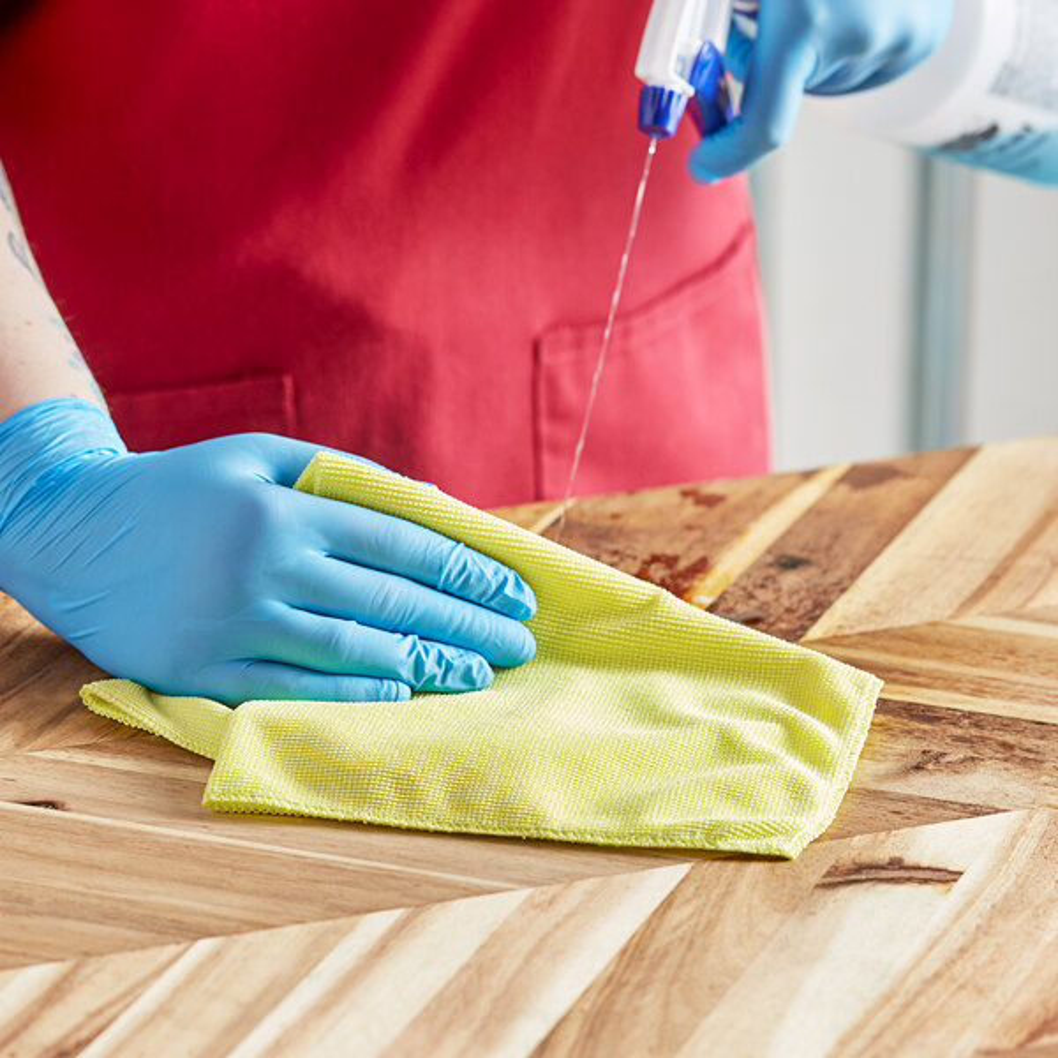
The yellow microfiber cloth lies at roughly 71.0 centimetres from the camera.
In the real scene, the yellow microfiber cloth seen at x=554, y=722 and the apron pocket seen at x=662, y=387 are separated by 37.8 centimetres, point to point.
